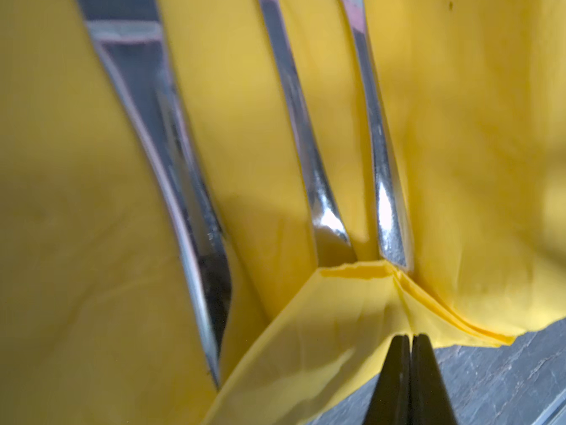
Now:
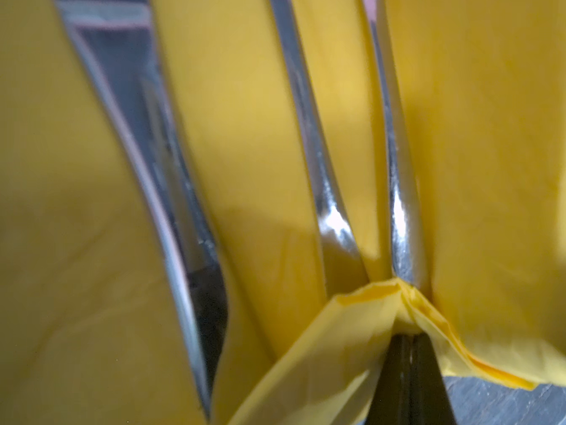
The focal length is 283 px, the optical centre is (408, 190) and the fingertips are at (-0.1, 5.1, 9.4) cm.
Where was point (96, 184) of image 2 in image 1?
[120, 177]
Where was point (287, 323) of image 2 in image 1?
[282, 297]
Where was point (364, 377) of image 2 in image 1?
[355, 350]
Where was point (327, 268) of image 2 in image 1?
[319, 252]
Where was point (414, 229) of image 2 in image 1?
[399, 215]
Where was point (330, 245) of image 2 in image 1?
[322, 230]
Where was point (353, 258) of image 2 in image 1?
[344, 245]
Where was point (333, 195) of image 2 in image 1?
[322, 185]
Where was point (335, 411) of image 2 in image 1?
[328, 378]
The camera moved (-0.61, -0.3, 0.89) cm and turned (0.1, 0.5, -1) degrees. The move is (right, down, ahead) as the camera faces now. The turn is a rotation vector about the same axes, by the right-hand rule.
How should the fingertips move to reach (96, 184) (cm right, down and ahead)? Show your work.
Match in image 1: (120, 177)
Lens distortion: small
Corrected for the turn = (120, 177) rotated by (-0.1, -0.5, 1) degrees = (115, 172)
Shift in x = 115 - 96 = 19 px
Pixels from centre = 115 - 408 = -293 px
Depth = (focal length * move right - pixels from centre * move ahead) / shift = (283 * (-0.61) - (-293) * 0.89) / 19 = (-172.63 - (-260.77)) / 19 = 88.14 / 19 = 4.6 cm
Right of the camera = (x - centre x) * depth / focal length = (96 - 408) * 4.6 / 283 = -5.1 cm
Down from the camera = (y - centre y) * depth / focal length = (184 - 190) * 4.6 / 283 = -0.1 cm
From the fingertips = (right, down, depth) - fingertips = (-5.1, -0.1, 4.6) - (-0.1, 5.1, 9.4) = (-5.0, -5.2, -4.8) cm
Between the fingers? no
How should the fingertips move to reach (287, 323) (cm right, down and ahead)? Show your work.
Match in image 1: (282, 297)
Lens distortion: small
Corrected for the turn = (282, 297) rotated by (-0.1, -0.5, 1) degrees = (277, 296)
Shift in y = 296 - 323 = -27 px
Pixels from centre = 296 - 190 = 106 px
Depth = (focal length * move down - pixels from centre * move ahead) / shift = (283 * (-0.3) - 106 * 0.89) / (-27) = (-84.9 - 94.34) / (-27) = -179.24 / (-27) = 6.6 cm
Right of the camera ≈ -2.9 cm
Down from the camera ≈ 2.9 cm
From the fingertips = (right, down, depth) - fingertips = (-2.9, 2.9, 6.6) - (-0.1, 5.1, 9.4) = (-2.8, -2.2, -2.8) cm
Between the fingers? no
